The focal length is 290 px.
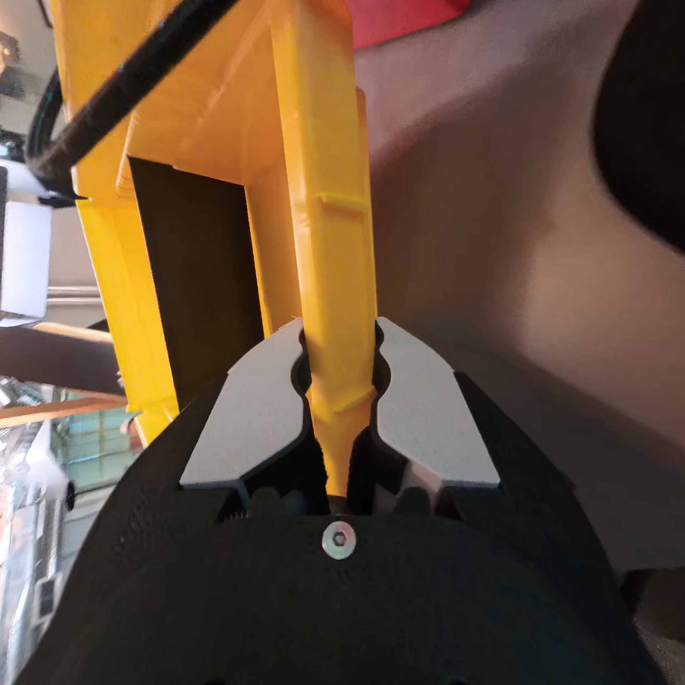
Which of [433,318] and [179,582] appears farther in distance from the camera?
[433,318]

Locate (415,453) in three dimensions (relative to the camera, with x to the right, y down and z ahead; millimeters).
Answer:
(17, 26, 68)

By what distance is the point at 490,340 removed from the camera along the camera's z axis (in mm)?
120

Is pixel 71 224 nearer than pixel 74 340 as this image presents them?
No

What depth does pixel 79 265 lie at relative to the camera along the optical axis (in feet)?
14.740

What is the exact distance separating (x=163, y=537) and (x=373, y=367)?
77 mm

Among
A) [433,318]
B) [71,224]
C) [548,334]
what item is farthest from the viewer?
[71,224]

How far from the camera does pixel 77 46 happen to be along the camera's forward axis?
111 mm

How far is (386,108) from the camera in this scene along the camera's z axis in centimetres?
15.7

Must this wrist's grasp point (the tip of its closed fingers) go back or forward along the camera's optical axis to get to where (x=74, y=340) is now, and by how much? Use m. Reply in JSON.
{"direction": "forward", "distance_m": 0.590}

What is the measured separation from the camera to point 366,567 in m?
0.046

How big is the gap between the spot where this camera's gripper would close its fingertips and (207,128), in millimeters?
129

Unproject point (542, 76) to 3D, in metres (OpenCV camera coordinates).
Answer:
(0.068, -0.091, 0.098)

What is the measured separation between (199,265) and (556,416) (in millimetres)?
219

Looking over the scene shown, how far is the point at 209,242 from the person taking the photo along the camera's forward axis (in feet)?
0.675

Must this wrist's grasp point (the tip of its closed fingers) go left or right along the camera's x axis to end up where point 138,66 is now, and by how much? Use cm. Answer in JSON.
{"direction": "left", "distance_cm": 5.3}

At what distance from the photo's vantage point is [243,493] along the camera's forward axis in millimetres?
62

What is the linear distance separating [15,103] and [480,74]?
19.366ft

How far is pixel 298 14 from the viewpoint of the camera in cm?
8.3

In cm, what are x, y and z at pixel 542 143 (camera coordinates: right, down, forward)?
(6.9, -6.9, 10.0)

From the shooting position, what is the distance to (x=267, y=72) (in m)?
0.119

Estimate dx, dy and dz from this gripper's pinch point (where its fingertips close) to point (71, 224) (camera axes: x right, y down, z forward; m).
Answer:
(-3.808, -1.641, 3.891)

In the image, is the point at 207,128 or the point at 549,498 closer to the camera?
the point at 549,498

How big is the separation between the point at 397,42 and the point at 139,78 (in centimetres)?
13.7

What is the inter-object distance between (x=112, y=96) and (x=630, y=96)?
0.134 metres

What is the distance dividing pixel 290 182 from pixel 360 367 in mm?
71

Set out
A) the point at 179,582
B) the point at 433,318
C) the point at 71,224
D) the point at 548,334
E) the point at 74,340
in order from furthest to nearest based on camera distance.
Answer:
the point at 71,224 > the point at 74,340 > the point at 433,318 > the point at 548,334 > the point at 179,582
